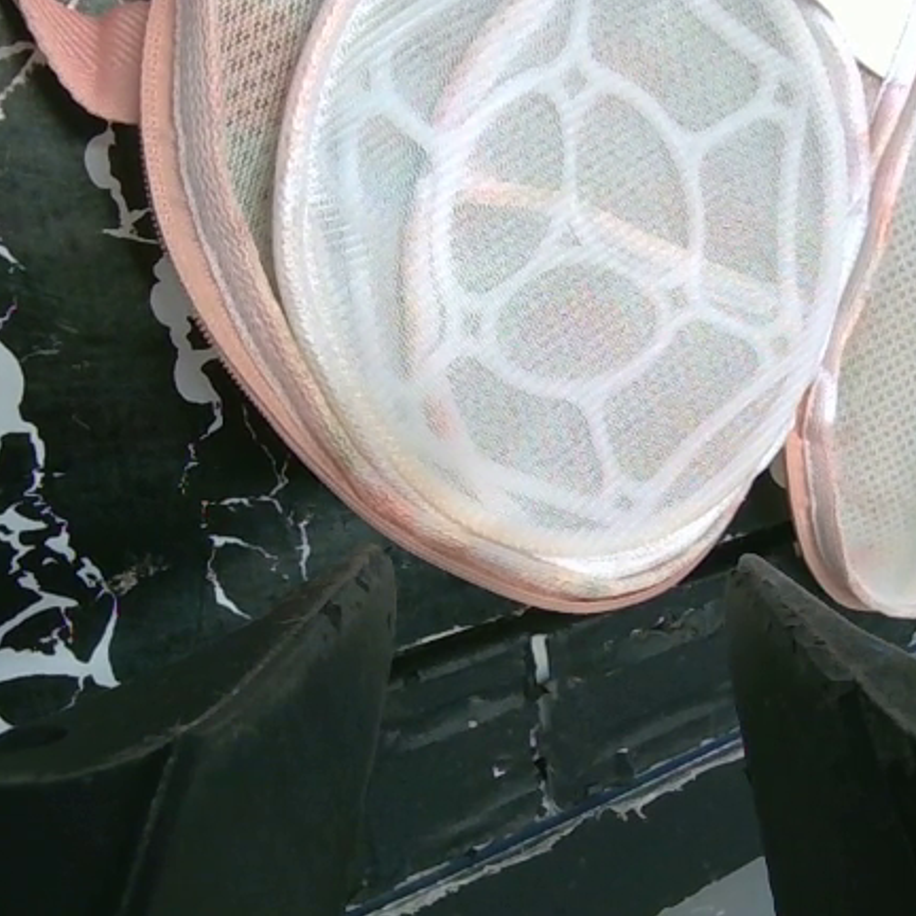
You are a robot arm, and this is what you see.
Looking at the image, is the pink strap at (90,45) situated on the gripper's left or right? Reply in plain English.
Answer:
Compared with the jaws, the pink strap at (90,45) is off to the left.
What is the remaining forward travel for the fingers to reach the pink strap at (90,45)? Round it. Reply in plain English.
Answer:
Projected onto the approach axis, the distance from the fingertips to the pink strap at (90,45) comes to 7 cm.
